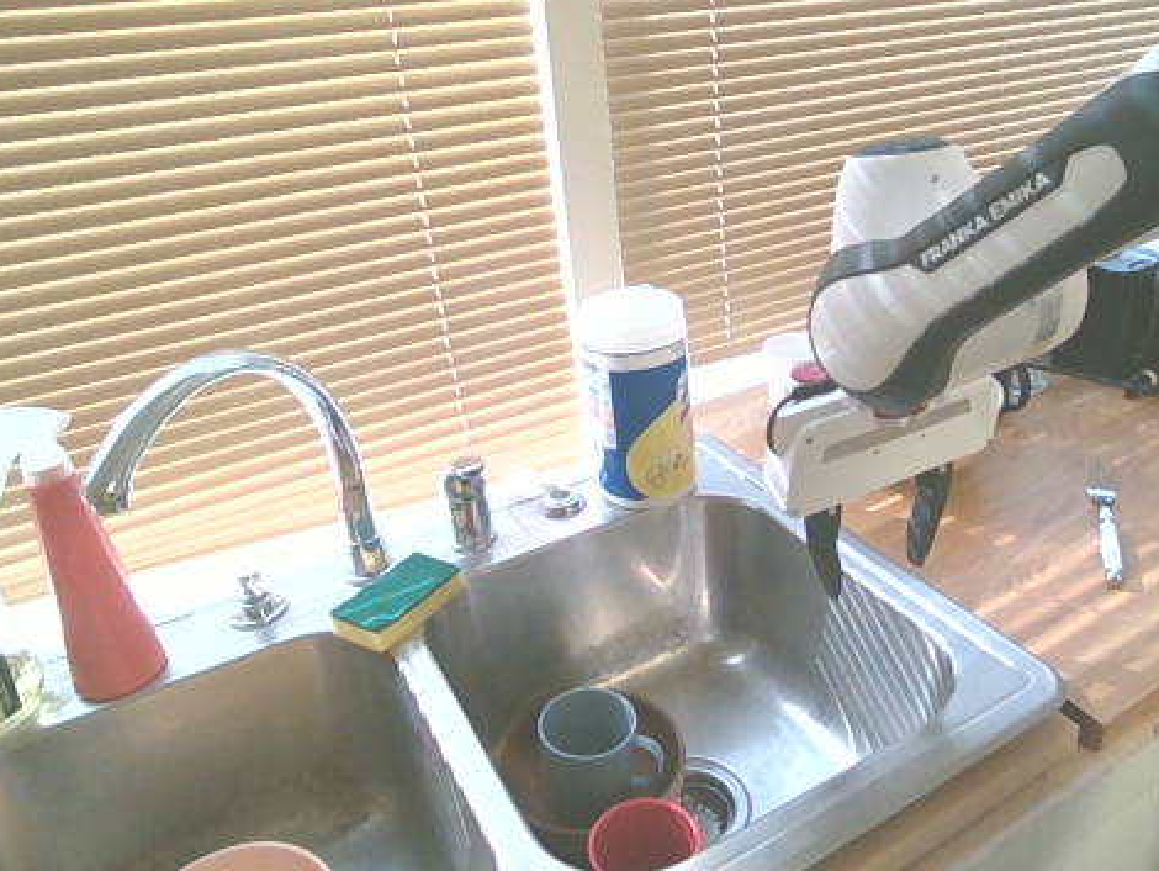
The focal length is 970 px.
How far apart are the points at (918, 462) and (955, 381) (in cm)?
20.1
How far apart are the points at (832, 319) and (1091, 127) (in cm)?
17.5
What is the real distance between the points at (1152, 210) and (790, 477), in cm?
33.0
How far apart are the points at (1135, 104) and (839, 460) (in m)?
0.35
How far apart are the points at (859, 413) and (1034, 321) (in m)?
0.16
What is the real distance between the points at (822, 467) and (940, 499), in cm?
14.2
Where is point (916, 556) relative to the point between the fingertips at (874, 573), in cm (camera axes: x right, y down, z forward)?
3.7, -1.1, 1.3
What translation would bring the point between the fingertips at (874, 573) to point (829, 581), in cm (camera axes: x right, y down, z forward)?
-4.1, -0.2, -3.3
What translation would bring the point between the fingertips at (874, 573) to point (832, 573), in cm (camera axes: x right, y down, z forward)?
-4.0, -0.9, -4.2
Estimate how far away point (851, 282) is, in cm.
53.7
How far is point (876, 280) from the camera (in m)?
0.52
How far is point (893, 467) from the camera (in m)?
0.73
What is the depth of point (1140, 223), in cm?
42.0
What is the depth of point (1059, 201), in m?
0.44
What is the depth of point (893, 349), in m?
0.52
